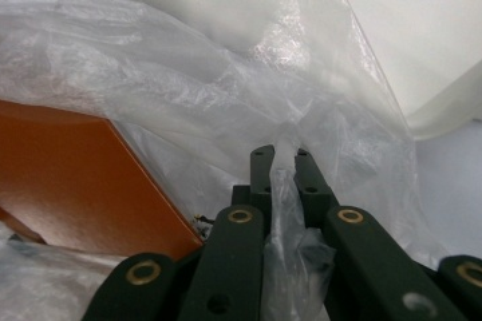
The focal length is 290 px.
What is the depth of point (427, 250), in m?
0.094
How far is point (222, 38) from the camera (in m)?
0.147
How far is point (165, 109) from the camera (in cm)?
11.9
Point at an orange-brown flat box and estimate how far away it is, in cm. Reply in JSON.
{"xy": [70, 186], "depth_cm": 10.0}
